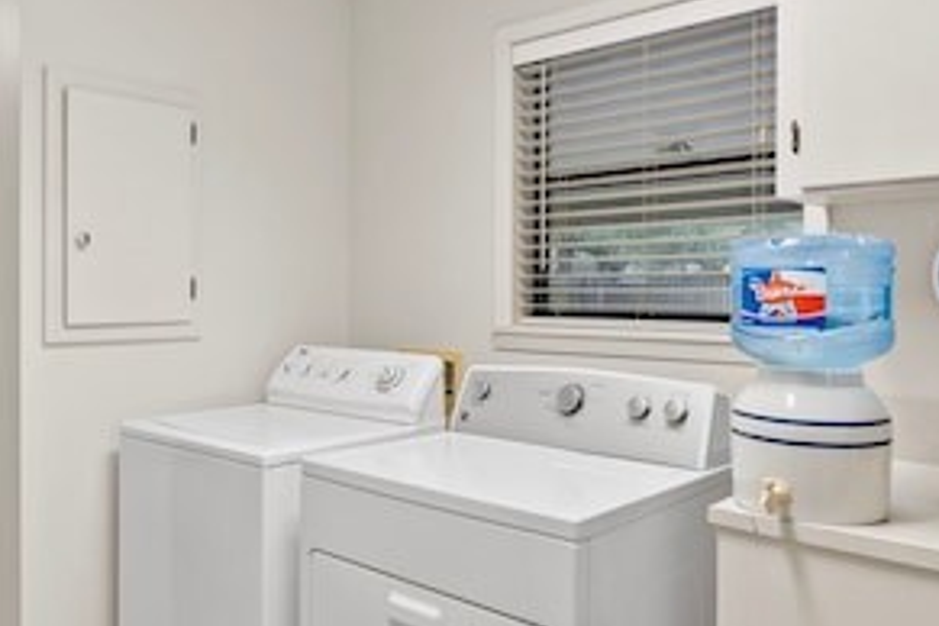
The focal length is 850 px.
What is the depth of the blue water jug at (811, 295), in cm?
157.9
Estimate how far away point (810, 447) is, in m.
1.450
